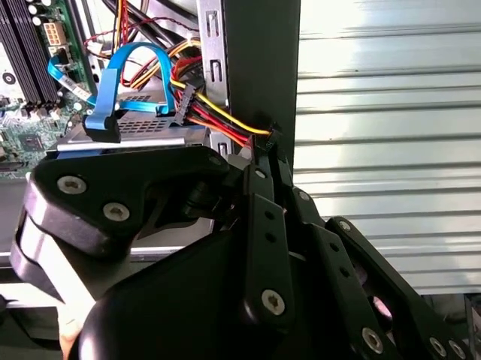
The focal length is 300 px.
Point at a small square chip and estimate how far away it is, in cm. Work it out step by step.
Pixel: (31, 142)
Edges: (20, 142), (41, 142)
Size in pixels = 41 - 20 = 21 px
Physical size ≈ 2.5 cm
Distance = focal length × physical size / size in pixels = 300 × 2.5 / 21 = 35.7 cm
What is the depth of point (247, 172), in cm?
12.4
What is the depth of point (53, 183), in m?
0.069
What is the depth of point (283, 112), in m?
0.168
